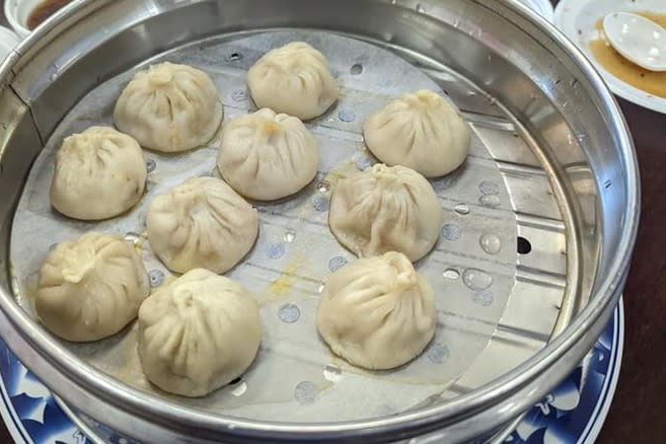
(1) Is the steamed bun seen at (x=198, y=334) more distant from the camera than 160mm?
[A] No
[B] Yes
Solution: B
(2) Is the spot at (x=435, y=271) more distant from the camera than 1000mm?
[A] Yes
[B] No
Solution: B
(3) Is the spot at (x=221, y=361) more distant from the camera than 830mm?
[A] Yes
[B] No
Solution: B
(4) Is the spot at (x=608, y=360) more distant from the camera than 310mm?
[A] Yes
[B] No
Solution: A
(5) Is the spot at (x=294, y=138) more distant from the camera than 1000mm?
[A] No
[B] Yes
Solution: A
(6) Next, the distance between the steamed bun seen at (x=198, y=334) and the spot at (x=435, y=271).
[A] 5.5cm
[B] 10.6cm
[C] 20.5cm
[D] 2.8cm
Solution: B
